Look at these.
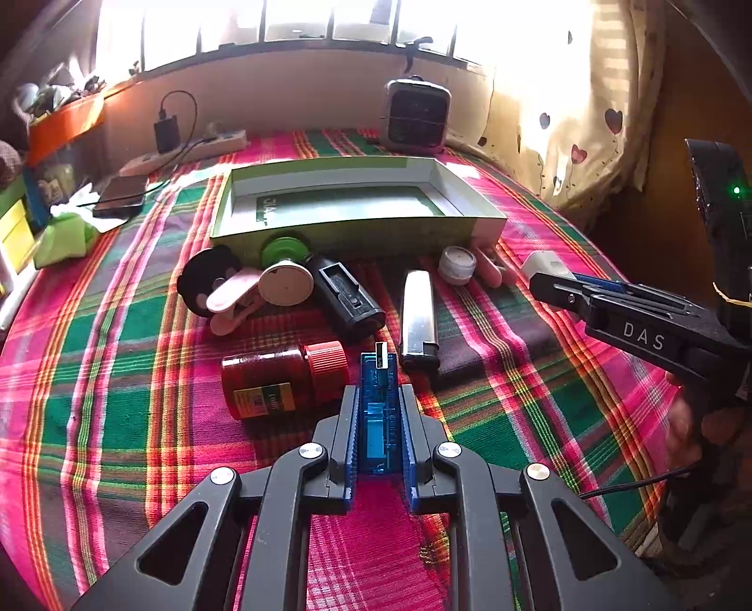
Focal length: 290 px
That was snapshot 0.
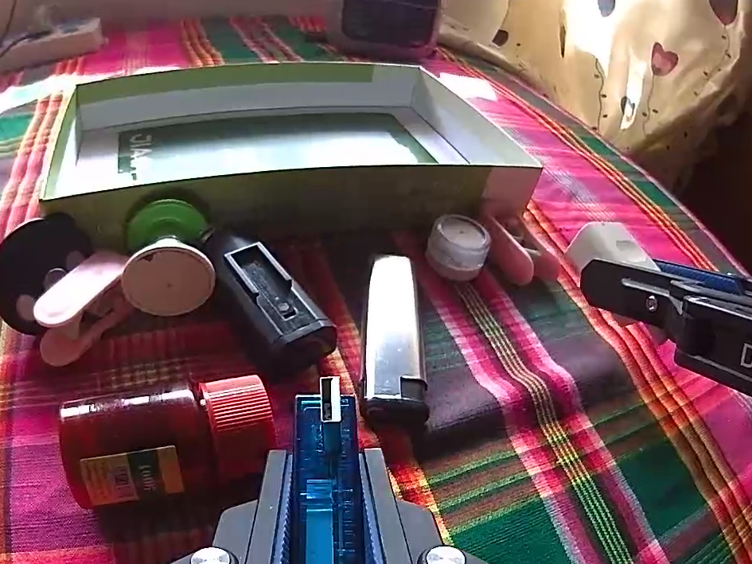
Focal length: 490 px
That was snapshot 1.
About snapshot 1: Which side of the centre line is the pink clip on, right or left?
left
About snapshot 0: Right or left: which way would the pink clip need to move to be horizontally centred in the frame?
right
